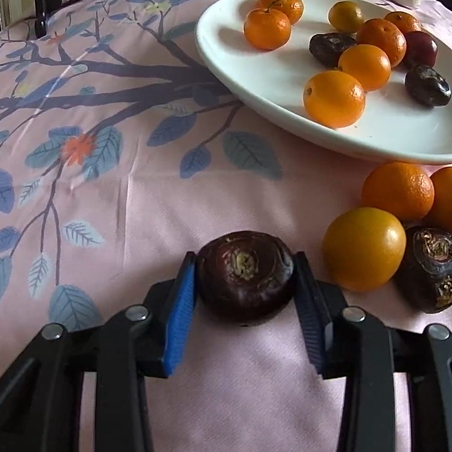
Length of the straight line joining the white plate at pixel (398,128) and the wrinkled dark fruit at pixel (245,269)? Measured in 3D, the distance from the white plate at pixel (398,128) to the wrinkled dark fruit at pixel (245,269) is 14.7 cm.
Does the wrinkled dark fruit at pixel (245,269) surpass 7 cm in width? No.
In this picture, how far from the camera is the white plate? From where the picture was taken, the white plate is about 18.0 cm away.
